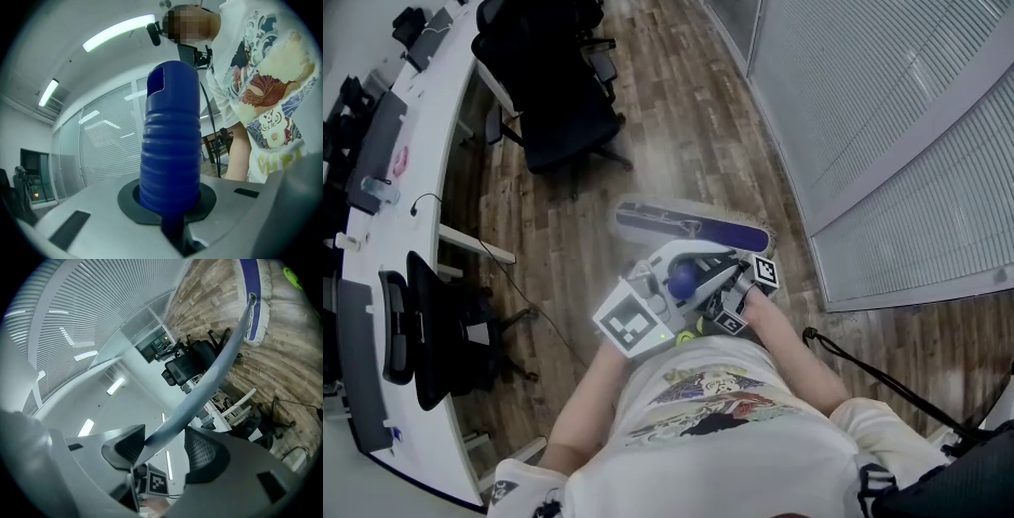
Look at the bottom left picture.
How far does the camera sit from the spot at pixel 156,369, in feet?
14.2 ft.
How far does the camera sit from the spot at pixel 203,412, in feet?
5.1 ft.
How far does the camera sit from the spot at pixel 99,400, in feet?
8.7 ft.
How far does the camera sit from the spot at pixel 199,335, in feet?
5.1 ft.
